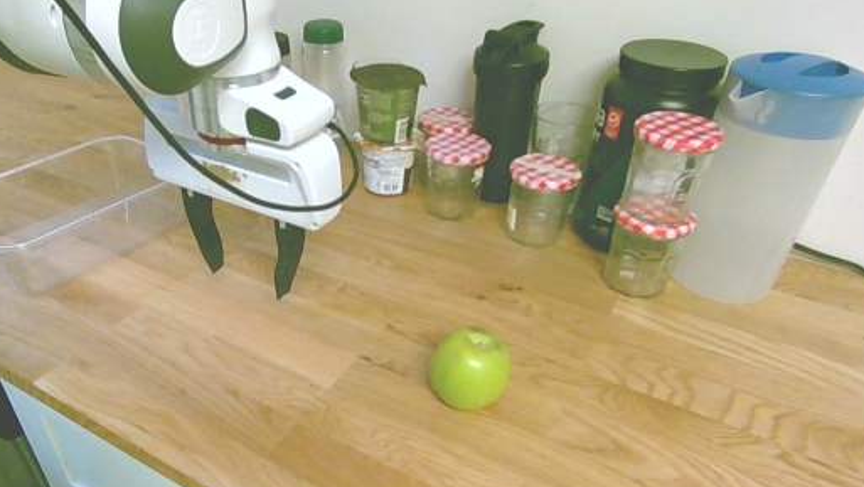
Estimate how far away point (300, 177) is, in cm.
53.4
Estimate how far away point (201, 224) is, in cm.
65.1
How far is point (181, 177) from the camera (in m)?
0.618
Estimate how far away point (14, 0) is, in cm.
42.7
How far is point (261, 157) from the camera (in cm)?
55.1
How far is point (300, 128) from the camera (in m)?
0.509
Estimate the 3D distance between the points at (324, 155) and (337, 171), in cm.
2.2
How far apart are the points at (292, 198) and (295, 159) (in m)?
0.042
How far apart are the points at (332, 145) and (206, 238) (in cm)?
18.1
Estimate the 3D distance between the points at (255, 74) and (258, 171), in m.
0.083
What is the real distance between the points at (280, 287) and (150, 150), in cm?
17.6
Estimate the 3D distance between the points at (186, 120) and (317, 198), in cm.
12.6
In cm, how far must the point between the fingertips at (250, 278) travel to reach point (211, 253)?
4.6
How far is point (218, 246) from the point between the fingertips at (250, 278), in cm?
4.7
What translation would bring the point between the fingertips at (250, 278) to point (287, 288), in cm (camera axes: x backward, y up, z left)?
2.7, -1.1, -4.0
